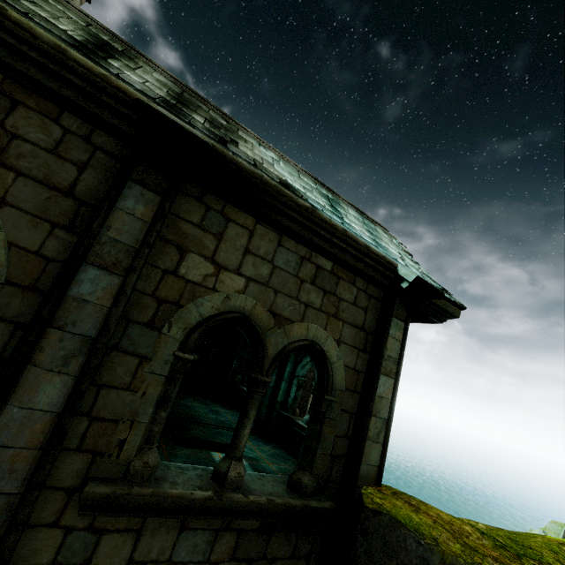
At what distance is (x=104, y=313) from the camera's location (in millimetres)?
2529

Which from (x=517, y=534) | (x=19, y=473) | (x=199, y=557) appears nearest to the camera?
(x=19, y=473)

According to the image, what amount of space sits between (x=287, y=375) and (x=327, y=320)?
6.34 meters

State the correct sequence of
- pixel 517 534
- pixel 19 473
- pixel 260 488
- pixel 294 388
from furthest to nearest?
pixel 294 388
pixel 517 534
pixel 260 488
pixel 19 473

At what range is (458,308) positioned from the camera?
584cm

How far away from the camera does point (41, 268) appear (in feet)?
8.04

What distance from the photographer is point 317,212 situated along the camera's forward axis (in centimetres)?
371

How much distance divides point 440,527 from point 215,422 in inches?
294

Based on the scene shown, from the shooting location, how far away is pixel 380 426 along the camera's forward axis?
405 centimetres

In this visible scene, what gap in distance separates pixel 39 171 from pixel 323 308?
3.36 meters

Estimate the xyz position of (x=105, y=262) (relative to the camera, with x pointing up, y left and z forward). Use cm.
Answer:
(18, 161, 257)

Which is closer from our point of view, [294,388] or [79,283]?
[79,283]

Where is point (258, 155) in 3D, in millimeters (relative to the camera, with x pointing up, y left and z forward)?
(2058, 394, 4590)

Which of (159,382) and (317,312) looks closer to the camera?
(159,382)

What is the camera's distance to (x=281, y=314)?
3.60 m

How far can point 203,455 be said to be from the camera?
6.25m

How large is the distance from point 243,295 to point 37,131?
2.43 m

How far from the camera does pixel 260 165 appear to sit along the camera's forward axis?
4234 mm

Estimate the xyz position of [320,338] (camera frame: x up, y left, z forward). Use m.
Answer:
(-0.77, -0.52, 3.86)

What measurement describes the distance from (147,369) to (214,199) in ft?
6.42

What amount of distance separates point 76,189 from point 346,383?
3.90 metres

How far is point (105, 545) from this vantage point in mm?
2500
